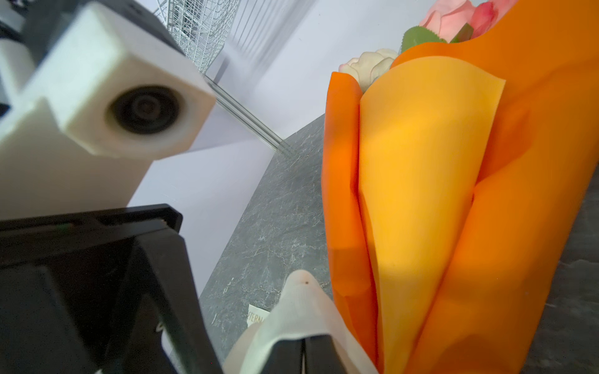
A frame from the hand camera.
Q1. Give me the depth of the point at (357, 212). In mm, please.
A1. 142 millimetres

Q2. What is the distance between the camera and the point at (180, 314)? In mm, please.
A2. 79 millimetres

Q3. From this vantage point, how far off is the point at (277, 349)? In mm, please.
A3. 61 millimetres

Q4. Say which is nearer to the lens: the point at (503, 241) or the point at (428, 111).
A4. The point at (503, 241)

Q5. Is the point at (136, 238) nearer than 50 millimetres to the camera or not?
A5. No

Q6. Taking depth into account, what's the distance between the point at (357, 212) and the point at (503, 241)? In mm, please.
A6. 71 millimetres

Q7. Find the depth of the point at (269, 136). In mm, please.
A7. 736 millimetres

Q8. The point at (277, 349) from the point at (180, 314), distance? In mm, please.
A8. 42 millimetres

